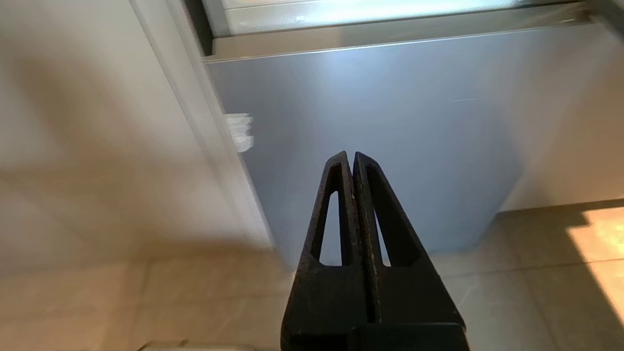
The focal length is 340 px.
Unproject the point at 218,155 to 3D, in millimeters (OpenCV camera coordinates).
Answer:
(-206, -46, 756)

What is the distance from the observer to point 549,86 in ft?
1.796

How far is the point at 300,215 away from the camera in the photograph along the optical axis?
32.37 inches

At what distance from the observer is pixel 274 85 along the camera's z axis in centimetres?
51.5

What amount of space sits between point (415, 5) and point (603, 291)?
1069 millimetres

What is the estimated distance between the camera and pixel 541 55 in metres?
0.498

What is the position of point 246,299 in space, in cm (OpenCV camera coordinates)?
(-20.2, 38.5, 105.1)

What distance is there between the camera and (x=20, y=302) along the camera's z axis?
1096mm

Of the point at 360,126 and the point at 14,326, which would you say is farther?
the point at 14,326

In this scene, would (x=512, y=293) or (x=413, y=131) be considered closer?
(x=413, y=131)

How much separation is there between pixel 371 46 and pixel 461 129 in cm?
26.1

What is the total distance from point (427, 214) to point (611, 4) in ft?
1.823

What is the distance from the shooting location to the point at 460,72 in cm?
51.5

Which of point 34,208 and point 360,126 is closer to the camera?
point 360,126

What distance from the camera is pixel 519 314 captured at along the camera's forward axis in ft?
3.170

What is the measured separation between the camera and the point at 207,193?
33.95 inches

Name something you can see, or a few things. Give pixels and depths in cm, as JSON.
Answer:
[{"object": "silver-blue fridge panel", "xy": [374, 115], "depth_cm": 57.7}]

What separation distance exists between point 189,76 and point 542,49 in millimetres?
568
